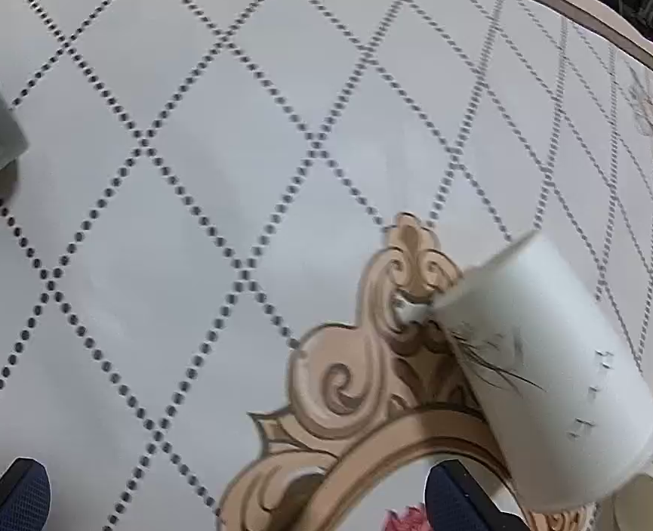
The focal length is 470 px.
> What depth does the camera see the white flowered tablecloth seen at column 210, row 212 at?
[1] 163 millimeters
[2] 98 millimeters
1
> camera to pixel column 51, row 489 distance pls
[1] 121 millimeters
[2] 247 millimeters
1
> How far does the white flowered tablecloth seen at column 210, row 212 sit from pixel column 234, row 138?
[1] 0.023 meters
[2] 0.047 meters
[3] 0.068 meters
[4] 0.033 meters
4
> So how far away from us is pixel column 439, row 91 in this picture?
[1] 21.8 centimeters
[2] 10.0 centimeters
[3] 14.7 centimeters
1
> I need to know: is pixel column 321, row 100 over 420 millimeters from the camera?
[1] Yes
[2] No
2
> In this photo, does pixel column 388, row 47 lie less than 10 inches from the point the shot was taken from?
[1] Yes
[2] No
1
